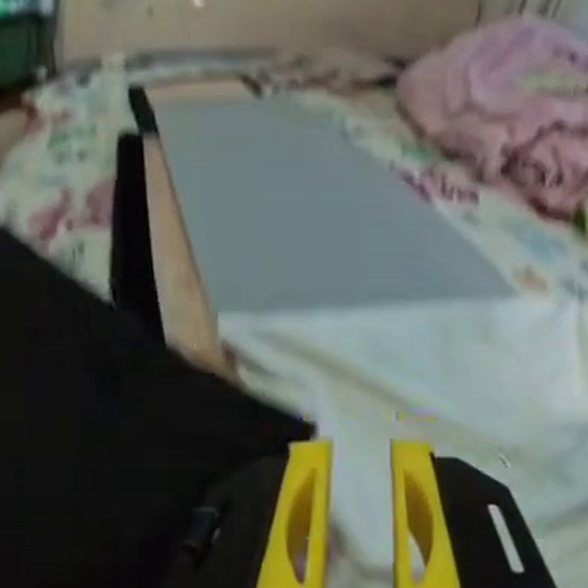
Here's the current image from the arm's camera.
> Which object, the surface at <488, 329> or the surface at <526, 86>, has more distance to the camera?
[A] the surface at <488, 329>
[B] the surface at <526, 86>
B
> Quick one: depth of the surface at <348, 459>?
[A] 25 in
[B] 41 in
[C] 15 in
C
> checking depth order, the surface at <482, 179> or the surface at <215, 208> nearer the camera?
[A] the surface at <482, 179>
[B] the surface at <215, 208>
B
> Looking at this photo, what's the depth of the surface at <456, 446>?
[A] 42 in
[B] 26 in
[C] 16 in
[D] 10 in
C
